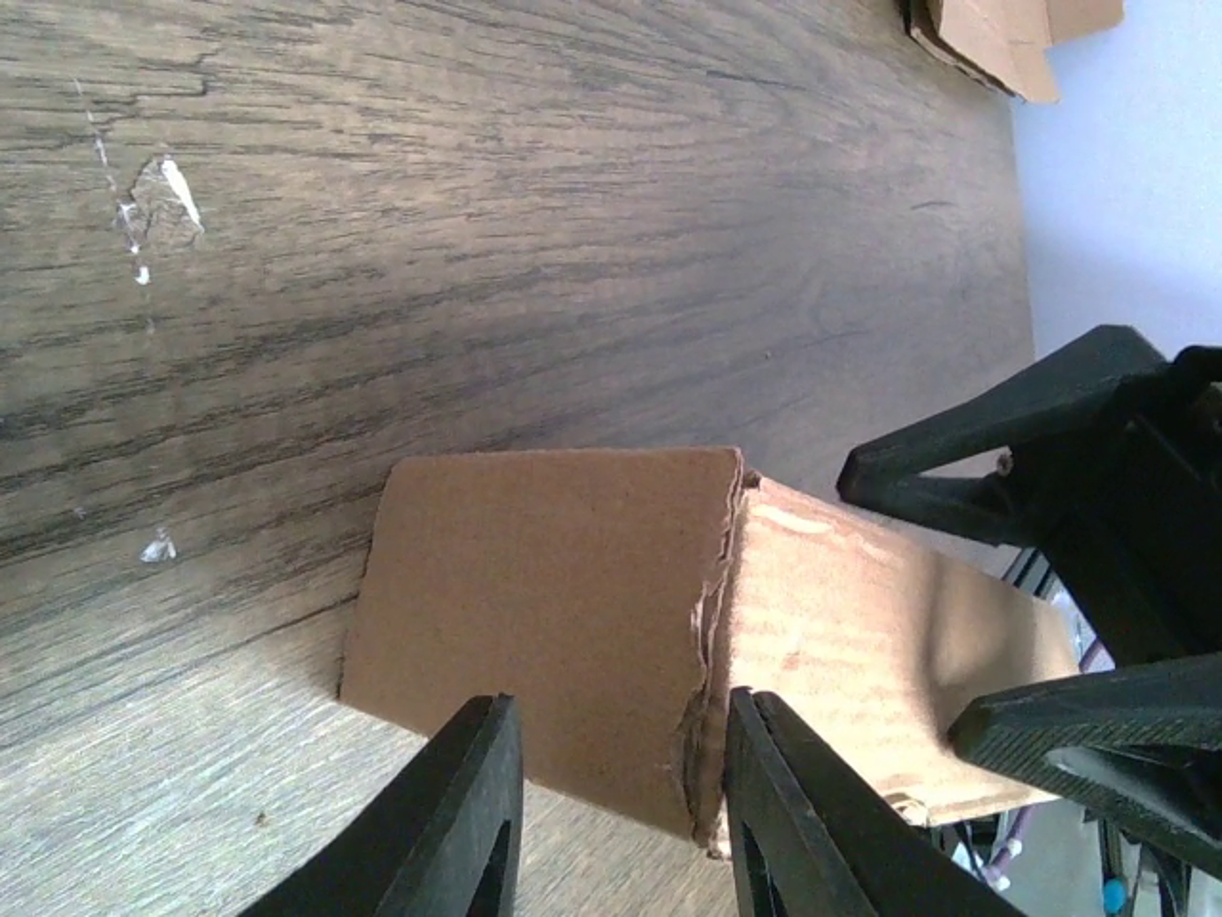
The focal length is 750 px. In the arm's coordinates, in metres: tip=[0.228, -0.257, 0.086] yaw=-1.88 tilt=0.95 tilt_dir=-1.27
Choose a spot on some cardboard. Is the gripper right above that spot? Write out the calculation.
Cardboard: pixel (604, 587)
Going straight down, the gripper lands at: (623, 737)
Error right in the image ≈ 0.010 m (as if seen from straight overhead; perspective puts the point's pixel left of the landing spot)
Error up in the image ≈ 0.018 m
Image right, in the arm's axes = (cos(yaw), sin(yaw)) = (cos(-1.88), sin(-1.88)) = (-0.304, -0.953)
Image up, in the arm's axes = (-sin(yaw), cos(yaw)) = (0.953, -0.304)
Move = error right × image right + error up × image up = 0.010 × (-0.304, -0.953) + 0.018 × (0.953, -0.304) = (0.014, -0.015) m
Target = tip + move = (0.228, -0.257) + (0.014, -0.015) = (0.242, -0.272) m
Distance to move = √(0.014² + (-0.015)²) = 0.021 m
Lined up (within 0.02 m)? 0.021 ≥ 0.02, so no
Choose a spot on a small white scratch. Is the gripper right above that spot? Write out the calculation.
Small white scratch: pixel (159, 549)
Going straight down, the gripper lands at: (623, 737)
Error right in the image ≈ -0.028 m
Error up in the image ≈ 0.023 m
Image right, in the arm's axes = (cos(yaw), sin(yaw)) = (cos(-1.88), sin(-1.88)) = (-0.304, -0.953)
Image up, in the arm's axes = (-sin(yaw), cos(yaw)) = (0.953, -0.304)
Move = error right × image right + error up × image up = -0.028 × (-0.304, -0.953) + 0.023 × (0.953, -0.304) = (0.030, 0.020) m
Target = tip + move = (0.228, -0.257) + (0.030, 0.020) = (0.258, -0.237) m
Distance to move = √(0.030² + 0.020²) = 0.036 m
Lined up (within 0.02 m)? 0.036 ≥ 0.02, so no
